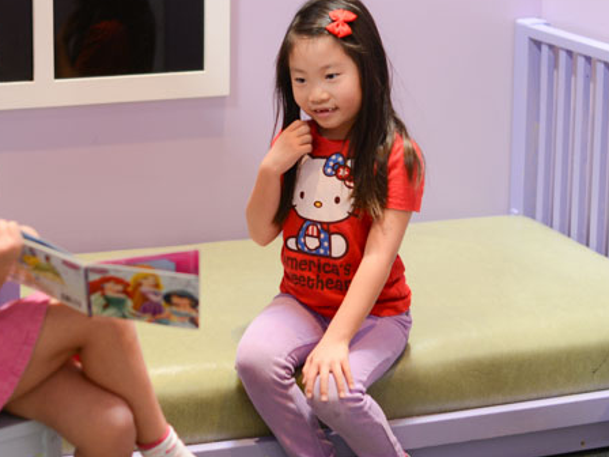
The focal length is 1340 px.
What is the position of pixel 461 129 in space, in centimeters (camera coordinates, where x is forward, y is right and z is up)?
(333, 38, 24)

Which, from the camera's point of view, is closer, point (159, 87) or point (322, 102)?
point (322, 102)

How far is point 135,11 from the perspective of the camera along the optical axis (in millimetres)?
2922

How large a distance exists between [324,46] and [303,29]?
2.1 inches

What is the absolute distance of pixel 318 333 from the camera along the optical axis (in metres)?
2.35

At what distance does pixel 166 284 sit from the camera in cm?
166

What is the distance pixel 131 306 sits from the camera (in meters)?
1.69

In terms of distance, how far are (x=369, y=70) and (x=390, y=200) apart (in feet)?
0.73

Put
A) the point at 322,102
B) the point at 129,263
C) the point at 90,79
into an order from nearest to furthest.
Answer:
the point at 129,263 < the point at 322,102 < the point at 90,79

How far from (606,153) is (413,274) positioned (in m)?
0.59

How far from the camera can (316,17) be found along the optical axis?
7.42 feet

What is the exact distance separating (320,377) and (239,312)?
0.41 meters

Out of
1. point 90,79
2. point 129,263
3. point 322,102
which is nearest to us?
point 129,263

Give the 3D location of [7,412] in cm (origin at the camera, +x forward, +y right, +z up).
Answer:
(181, -40, -25)

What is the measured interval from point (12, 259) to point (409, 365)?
960 millimetres

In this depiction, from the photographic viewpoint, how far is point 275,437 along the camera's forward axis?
92.5 inches

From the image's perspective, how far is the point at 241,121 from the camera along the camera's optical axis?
3.09 metres

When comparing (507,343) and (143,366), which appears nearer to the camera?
(143,366)

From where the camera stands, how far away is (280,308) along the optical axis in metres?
2.38

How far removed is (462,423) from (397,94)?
102cm

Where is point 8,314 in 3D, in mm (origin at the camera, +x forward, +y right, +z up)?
(1757, -391, -115)

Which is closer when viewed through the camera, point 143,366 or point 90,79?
point 143,366

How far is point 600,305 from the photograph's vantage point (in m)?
2.66
